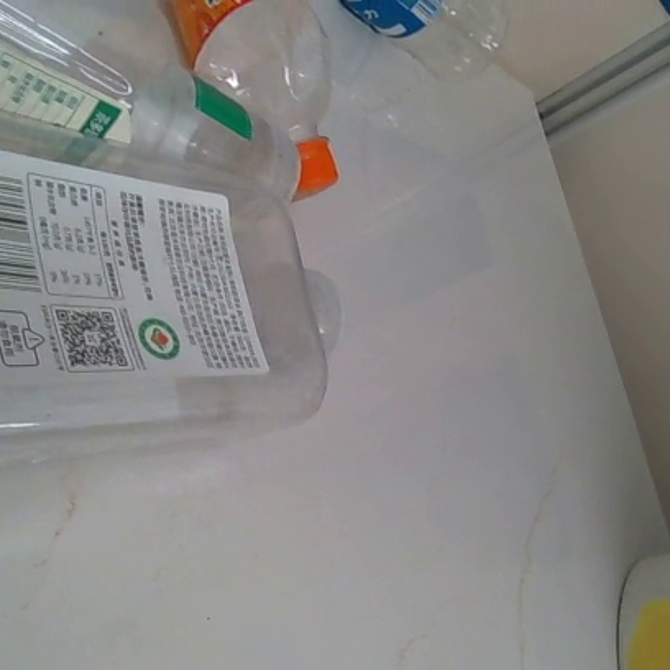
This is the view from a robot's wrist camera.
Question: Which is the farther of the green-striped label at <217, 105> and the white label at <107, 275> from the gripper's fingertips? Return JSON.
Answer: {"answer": "green-striped label"}

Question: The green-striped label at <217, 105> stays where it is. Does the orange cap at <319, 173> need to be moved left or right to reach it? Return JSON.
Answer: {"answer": "left"}

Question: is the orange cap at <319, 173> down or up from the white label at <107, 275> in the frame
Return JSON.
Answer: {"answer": "up"}

